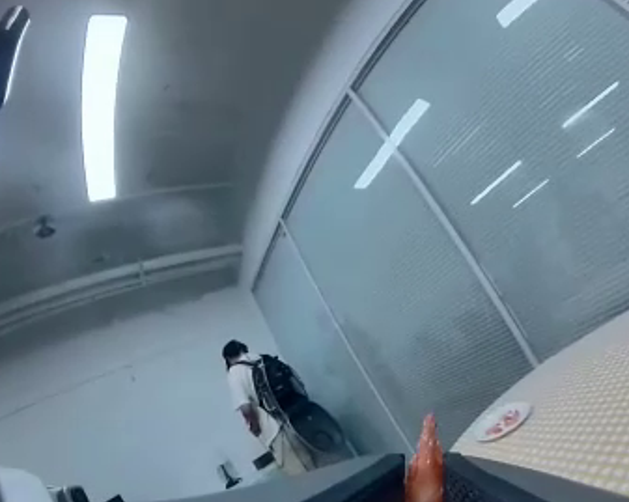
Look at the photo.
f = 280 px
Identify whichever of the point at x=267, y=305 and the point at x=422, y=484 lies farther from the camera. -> the point at x=267, y=305
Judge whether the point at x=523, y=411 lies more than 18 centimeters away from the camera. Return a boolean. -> true
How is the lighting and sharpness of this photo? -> The room is lit by bright overhead lights with a cool bluish tint, and the image is somewhat soft.
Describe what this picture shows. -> A tilted wide-angle view of a room shows a person wearing a backpack near glass partition panels, with an orange-red item at the gripper and a white plate on a checkered surface at the lower right.
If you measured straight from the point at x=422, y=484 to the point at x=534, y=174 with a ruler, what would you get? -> roughly 112.5 centimeters
